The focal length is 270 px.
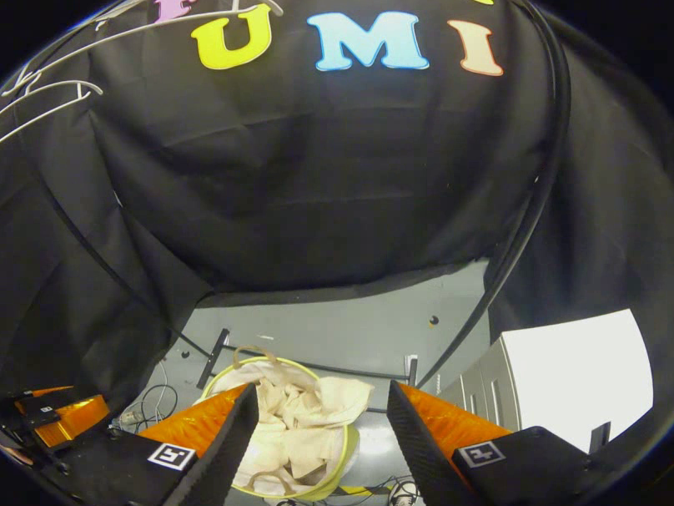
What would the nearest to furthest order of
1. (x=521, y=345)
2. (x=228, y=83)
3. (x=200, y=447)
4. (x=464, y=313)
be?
(x=200, y=447) → (x=521, y=345) → (x=228, y=83) → (x=464, y=313)

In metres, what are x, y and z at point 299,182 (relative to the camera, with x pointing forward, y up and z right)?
(0.877, 0.276, -0.124)

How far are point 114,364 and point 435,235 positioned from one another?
1568 millimetres

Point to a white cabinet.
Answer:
[561, 361]

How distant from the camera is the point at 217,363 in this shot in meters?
1.016

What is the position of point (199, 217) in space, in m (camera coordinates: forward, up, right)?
(0.910, 0.164, -0.519)

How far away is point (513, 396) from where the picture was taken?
1.047 ft

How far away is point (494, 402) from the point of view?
0.373 meters

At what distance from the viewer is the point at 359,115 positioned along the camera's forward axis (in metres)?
0.717

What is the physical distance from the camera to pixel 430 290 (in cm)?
130.2

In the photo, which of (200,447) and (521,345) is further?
(521,345)

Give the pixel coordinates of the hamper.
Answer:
[219,379]

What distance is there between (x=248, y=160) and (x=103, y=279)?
28.79 inches

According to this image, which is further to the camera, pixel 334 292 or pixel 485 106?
pixel 334 292

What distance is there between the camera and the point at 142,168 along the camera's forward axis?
70.9 centimetres

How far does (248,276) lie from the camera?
119.9cm

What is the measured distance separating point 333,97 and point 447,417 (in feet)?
2.781

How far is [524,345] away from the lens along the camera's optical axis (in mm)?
394

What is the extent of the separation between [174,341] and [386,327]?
3.514 feet
